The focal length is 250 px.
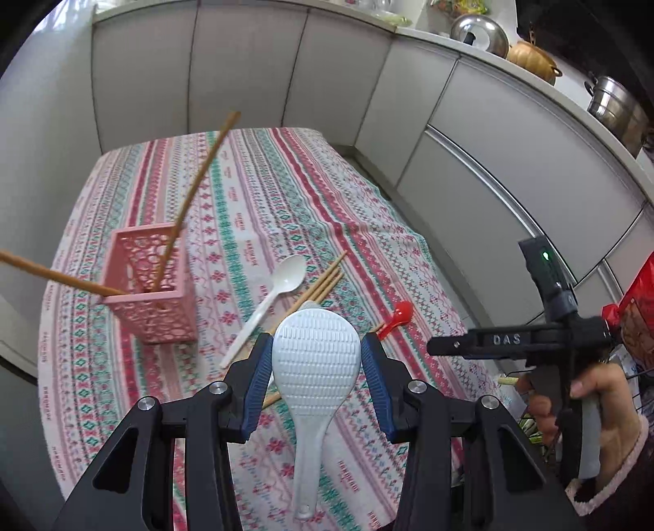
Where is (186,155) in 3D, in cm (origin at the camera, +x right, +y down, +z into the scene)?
(-28.1, -25.3, 43.1)

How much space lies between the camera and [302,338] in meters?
0.120

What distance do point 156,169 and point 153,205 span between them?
0.119 metres

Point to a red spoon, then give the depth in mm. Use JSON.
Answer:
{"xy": [398, 314], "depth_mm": 318}

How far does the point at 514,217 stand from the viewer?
55.4 centimetres

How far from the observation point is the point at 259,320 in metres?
0.262

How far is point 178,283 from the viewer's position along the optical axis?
16.3 cm

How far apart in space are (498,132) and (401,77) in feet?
1.669

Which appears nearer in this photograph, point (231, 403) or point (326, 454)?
point (231, 403)

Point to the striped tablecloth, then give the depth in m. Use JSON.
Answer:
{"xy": [261, 196], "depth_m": 0.403}

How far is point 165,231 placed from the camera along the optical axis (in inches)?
7.51

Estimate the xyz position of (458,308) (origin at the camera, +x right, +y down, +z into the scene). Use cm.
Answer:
(49.6, 11.7, 80.2)

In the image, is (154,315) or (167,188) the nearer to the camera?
(154,315)

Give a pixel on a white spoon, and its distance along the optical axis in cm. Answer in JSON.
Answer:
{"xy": [282, 281], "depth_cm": 29.7}

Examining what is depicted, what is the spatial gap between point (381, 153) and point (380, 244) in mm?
837

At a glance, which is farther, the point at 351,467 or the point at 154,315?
the point at 351,467

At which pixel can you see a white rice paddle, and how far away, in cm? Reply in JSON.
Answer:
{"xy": [314, 367], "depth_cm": 11.6}

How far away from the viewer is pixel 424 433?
0.185ft

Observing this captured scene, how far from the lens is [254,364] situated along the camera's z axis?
9.3 cm

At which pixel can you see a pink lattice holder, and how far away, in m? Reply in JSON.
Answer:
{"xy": [149, 297], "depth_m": 0.150}

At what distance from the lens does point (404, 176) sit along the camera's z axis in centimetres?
94.1
